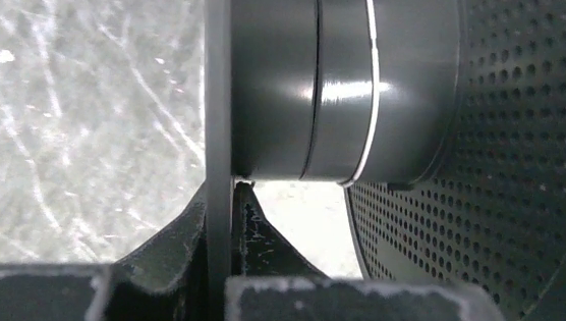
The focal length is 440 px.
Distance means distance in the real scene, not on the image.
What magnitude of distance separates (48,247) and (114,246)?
0.061 m

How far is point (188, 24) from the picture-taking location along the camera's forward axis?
37.0cm

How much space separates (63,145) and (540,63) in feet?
1.235

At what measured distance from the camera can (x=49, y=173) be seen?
37.9cm

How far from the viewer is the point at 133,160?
38.3 centimetres

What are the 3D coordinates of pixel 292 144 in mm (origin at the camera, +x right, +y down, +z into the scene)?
(3, -5, 127)

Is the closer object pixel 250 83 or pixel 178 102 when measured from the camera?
pixel 250 83

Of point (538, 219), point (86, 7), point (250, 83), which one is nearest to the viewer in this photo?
point (538, 219)

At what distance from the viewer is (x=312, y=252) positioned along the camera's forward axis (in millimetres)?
407

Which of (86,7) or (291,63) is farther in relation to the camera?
(86,7)

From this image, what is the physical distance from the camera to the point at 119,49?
36.8cm

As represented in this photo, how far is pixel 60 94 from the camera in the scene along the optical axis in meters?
0.370

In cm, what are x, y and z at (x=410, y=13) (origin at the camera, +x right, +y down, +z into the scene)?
(3.5, -4.0, 12.2)

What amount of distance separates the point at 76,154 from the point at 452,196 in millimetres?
342

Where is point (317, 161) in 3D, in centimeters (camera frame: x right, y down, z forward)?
(1.0, 0.0, 13.1)

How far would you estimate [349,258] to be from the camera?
410 millimetres

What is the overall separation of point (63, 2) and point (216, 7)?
363 mm

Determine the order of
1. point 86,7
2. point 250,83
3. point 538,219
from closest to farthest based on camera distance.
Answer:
point 538,219, point 250,83, point 86,7

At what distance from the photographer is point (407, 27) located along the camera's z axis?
12.1 centimetres

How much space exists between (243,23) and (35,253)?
0.367 m

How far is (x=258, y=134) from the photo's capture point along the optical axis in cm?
12.4

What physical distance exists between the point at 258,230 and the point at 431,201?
63 millimetres

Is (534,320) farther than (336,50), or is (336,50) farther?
(336,50)
